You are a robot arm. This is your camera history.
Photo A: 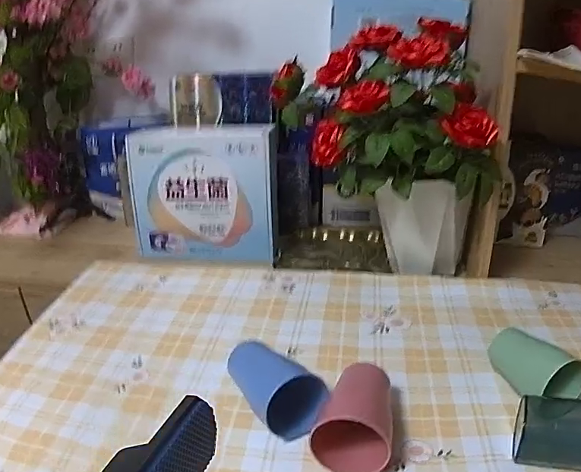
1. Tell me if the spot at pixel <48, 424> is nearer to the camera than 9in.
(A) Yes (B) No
(B) No
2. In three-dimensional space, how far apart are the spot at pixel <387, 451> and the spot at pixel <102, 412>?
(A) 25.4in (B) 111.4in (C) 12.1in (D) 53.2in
(C) 12.1in
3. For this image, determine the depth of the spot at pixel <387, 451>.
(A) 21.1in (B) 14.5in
(B) 14.5in
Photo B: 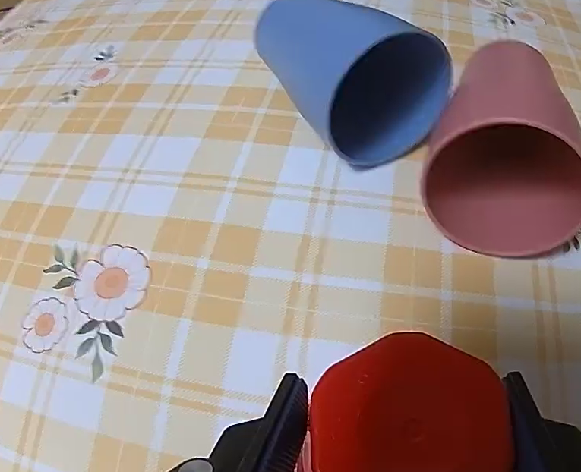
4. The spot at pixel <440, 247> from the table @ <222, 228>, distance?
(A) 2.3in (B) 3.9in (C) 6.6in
(B) 3.9in
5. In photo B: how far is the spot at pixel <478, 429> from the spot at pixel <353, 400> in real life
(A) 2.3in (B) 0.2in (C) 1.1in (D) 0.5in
(C) 1.1in
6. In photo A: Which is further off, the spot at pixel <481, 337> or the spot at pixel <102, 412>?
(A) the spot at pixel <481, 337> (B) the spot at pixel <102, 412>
(A) the spot at pixel <481, 337>
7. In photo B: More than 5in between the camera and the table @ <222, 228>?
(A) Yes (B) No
(A) Yes
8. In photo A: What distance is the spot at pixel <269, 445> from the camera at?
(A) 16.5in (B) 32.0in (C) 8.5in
(A) 16.5in
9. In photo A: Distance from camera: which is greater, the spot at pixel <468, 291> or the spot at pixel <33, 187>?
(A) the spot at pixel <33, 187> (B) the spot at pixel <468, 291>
(A) the spot at pixel <33, 187>
